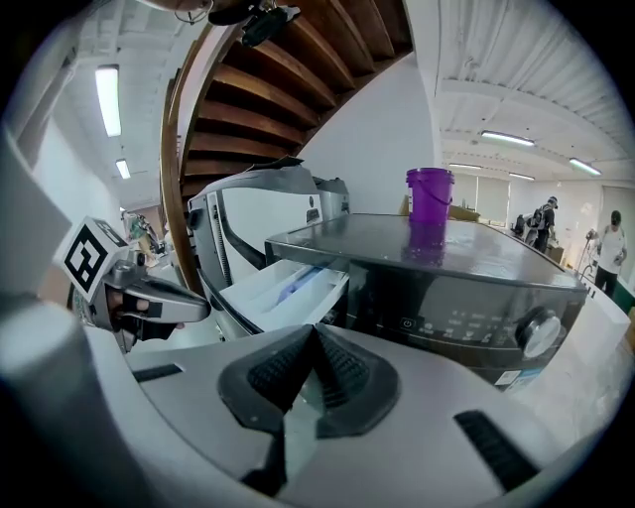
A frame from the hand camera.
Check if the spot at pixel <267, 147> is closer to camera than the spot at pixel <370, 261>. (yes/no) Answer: no
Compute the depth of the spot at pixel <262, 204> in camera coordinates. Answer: about 52.2 cm
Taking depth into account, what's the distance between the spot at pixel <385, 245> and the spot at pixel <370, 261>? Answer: about 6.8 cm
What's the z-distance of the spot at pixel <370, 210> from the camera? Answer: about 158.0 cm
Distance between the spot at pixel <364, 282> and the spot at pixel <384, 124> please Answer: about 172.6 cm
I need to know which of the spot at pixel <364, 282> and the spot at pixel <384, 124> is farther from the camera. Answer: the spot at pixel <384, 124>
